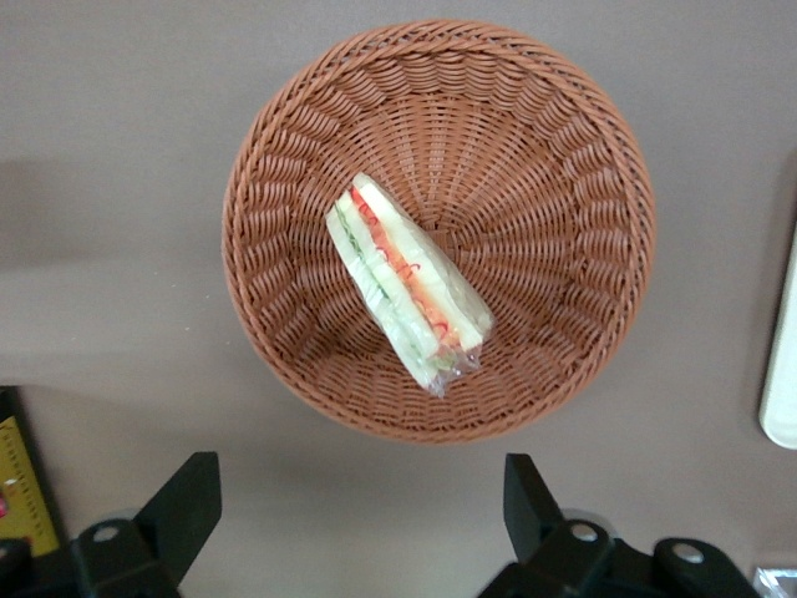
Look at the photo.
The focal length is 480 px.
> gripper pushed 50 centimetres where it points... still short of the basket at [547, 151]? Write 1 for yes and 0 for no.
0
